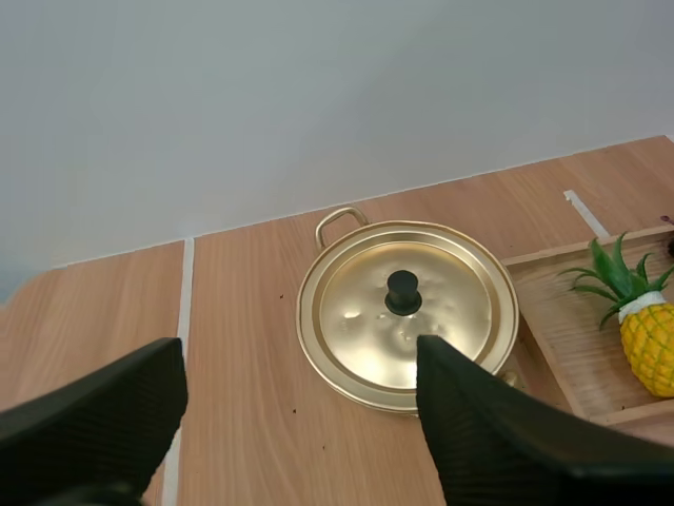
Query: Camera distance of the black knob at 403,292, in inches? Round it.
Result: 12 in, roughly.
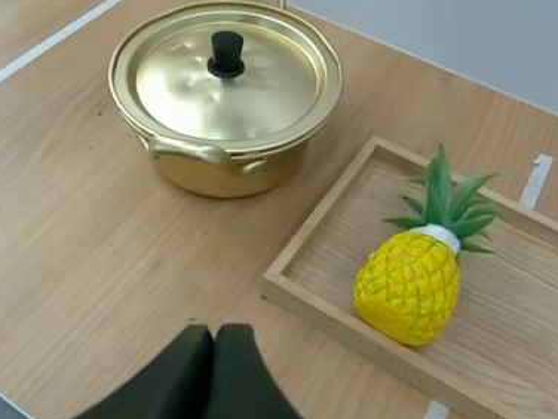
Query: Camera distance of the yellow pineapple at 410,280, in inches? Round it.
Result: 13 in, roughly.
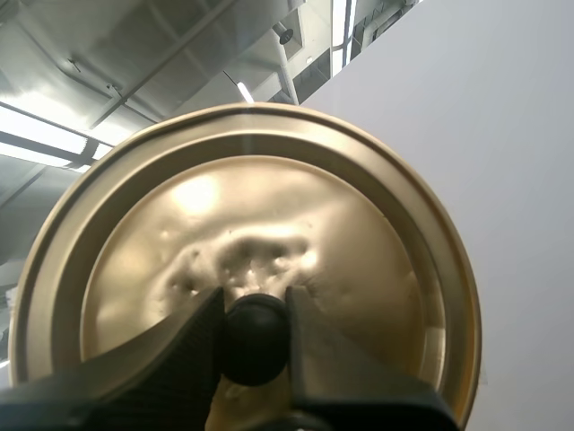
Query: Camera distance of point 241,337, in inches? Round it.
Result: 4 in, roughly.
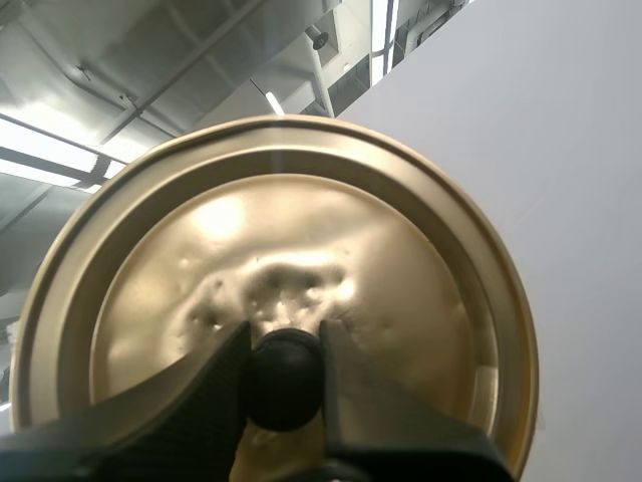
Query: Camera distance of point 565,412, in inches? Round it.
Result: 12 in, roughly.
